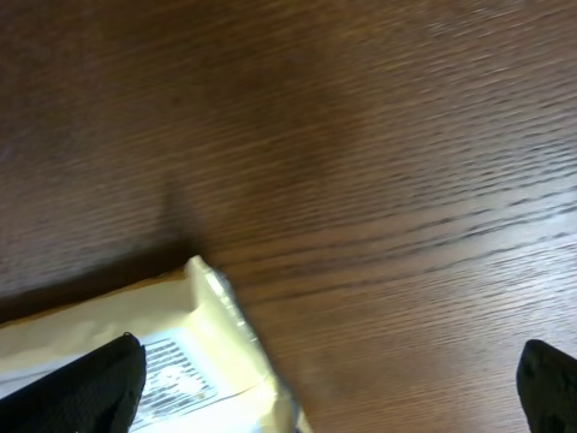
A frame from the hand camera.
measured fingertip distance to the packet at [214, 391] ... 7.7 centimetres
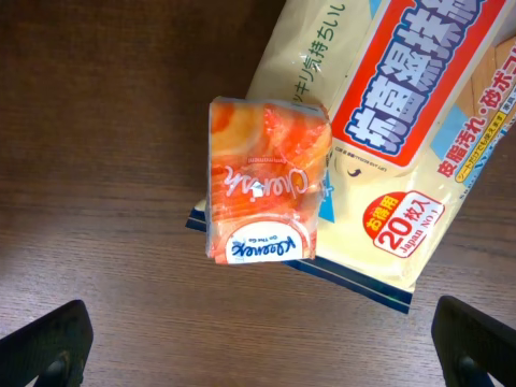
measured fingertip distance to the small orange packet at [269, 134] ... 7.9 centimetres
